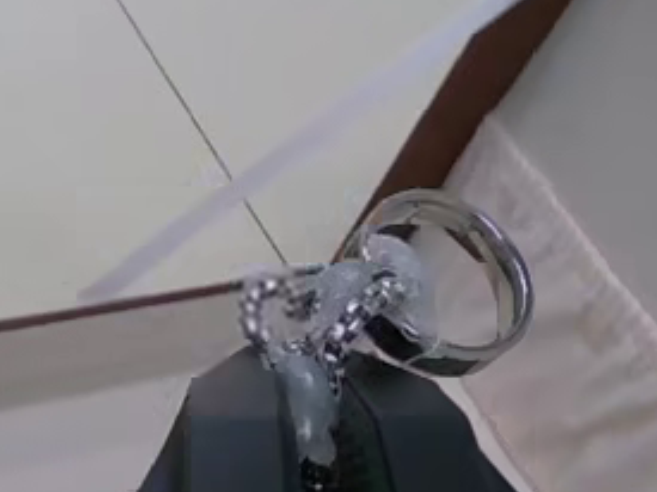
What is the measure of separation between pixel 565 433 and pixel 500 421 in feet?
0.074

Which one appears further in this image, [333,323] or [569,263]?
[569,263]

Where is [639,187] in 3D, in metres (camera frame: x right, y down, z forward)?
(0.076, -0.014, 0.241)

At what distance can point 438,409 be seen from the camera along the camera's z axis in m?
0.082

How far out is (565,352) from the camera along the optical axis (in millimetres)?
256

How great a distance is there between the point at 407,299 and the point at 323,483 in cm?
2.5

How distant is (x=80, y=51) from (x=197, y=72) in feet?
0.202

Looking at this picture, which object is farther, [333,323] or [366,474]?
[333,323]

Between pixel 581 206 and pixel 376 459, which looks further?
pixel 581 206

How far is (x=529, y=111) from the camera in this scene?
269 millimetres

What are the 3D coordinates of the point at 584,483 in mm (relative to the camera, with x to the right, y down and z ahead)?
(66, 62, 249)

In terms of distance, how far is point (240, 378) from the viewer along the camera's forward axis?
8.6cm

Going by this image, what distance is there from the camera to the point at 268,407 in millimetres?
79

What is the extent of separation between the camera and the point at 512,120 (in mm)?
273

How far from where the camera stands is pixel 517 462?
0.267m

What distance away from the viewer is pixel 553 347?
260mm
